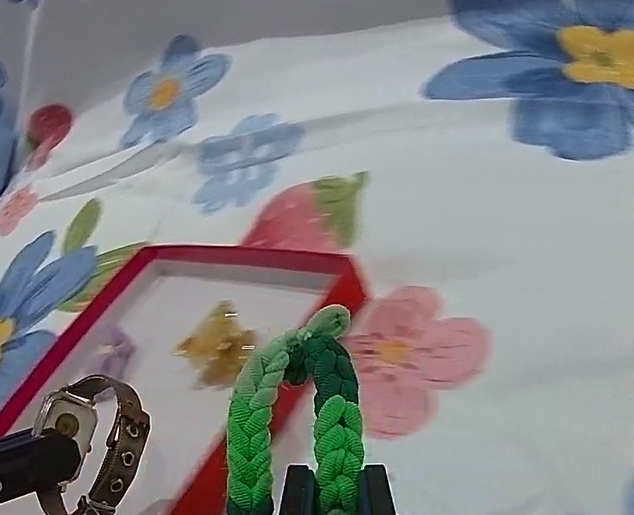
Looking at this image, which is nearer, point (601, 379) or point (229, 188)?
point (601, 379)

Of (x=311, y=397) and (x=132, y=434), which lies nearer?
(x=132, y=434)

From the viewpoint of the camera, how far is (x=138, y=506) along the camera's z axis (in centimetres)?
22.2

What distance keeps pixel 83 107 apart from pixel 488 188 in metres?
0.540

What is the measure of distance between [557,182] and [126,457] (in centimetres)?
25.2

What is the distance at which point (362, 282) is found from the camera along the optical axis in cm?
26.1

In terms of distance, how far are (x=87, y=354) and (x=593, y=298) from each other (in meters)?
0.329

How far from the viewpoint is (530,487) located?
158 mm

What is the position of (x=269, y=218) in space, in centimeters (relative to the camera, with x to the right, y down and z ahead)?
(-3.4, -2.9, 36.9)

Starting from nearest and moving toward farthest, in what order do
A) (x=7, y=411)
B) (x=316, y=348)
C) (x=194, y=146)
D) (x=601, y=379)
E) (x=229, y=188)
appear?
(x=316, y=348) < (x=601, y=379) < (x=7, y=411) < (x=229, y=188) < (x=194, y=146)

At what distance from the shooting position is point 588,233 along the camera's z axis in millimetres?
231

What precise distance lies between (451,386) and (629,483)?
8.6cm

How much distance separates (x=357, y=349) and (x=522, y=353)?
0.080m

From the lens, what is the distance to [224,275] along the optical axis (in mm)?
341

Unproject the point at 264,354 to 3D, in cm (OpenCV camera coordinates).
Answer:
(-1.5, 2.8, 14.4)

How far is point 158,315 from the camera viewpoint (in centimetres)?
34.4

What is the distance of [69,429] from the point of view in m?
0.168

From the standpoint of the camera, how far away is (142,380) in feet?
0.980

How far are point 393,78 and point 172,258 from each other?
231 mm

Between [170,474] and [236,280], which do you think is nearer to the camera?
[170,474]

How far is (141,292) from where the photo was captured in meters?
0.373

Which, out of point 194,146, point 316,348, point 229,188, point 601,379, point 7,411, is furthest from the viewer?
point 194,146

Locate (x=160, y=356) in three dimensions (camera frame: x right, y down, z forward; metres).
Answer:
(-0.099, 0.060, 0.308)
